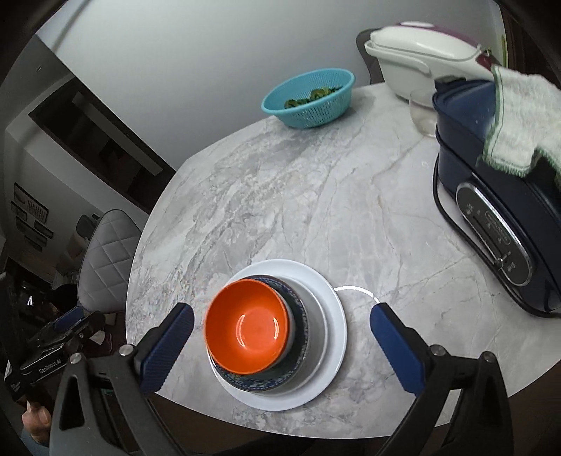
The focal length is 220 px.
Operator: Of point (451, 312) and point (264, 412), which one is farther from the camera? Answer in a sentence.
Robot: As for point (264, 412) and point (451, 312), the farther away is point (264, 412).
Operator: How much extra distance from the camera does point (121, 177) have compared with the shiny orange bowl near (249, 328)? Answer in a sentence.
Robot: Taking the shiny orange bowl near (249, 328) as the reference, point (121, 177) is farther away by 94.7 in.
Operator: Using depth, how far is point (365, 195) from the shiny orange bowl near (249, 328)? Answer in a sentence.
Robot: The distance of point (365, 195) from the shiny orange bowl near (249, 328) is about 10.6 in.
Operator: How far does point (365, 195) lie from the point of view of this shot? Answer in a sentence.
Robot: Point (365, 195) appears at a camera distance of 13.1 in.
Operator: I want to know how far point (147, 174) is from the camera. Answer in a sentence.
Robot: Point (147, 174) has a depth from the camera of 112.4 in.
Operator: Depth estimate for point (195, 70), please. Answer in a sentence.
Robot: Point (195, 70) sits 27.9 in from the camera.
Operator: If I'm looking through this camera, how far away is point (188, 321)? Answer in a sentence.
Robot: The picture puts point (188, 321) at a depth of 4.3 in.
